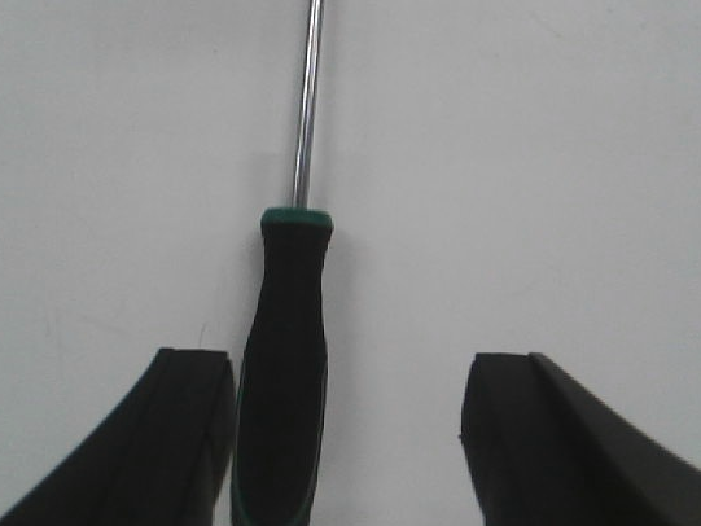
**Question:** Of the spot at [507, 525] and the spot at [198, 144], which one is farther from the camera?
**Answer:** That would be the spot at [198, 144].

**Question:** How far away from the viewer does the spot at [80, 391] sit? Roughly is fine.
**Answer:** Close to 24cm.

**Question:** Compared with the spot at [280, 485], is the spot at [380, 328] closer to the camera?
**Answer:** Nope

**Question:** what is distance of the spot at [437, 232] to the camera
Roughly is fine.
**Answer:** Close to 24cm.

